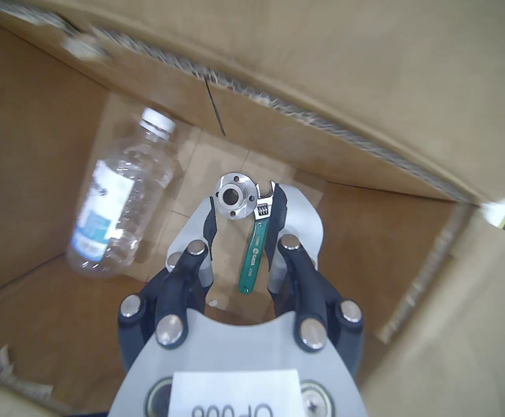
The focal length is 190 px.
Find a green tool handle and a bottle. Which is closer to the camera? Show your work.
Green tool handle: pixel (257, 239), depth ~ 24.4 cm
Bottle: pixel (128, 181), depth ~ 17.7 cm
Comparison: 17.7 < 24.4
Closer: bottle
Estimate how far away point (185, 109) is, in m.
0.158
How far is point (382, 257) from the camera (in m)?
0.128
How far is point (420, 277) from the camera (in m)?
0.100
